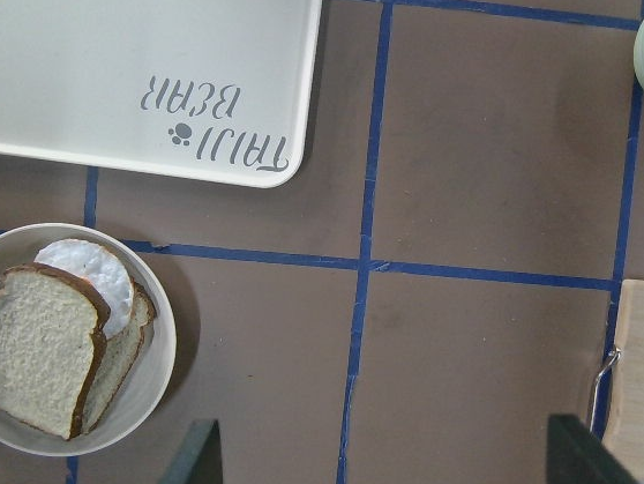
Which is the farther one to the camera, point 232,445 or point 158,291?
point 232,445

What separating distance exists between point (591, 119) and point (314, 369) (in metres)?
0.34

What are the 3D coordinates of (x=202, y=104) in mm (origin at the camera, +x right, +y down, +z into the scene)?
(-104, -120, 471)

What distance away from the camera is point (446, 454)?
1.629 feet

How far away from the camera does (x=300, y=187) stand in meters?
0.48

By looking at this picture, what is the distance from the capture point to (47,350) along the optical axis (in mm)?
444

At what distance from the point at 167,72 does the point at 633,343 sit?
1.572 feet

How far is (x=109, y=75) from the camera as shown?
1.538 ft

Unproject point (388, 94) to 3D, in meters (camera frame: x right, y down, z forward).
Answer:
(0.059, -0.131, 0.474)

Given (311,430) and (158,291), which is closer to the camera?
(158,291)

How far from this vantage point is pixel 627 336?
1.565 ft

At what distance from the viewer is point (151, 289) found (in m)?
0.47

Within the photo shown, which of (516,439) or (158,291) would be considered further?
(516,439)

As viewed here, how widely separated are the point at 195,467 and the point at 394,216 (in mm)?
377

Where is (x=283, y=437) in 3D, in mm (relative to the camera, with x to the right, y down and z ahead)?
(-35, 178, 493)

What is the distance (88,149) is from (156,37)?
0.11 meters

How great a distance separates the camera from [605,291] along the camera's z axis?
1.602 feet

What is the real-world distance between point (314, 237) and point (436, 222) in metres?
0.11

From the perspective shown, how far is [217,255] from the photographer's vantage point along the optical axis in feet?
1.58

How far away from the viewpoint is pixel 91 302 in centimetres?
43.0

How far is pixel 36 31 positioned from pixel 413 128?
33.7 centimetres
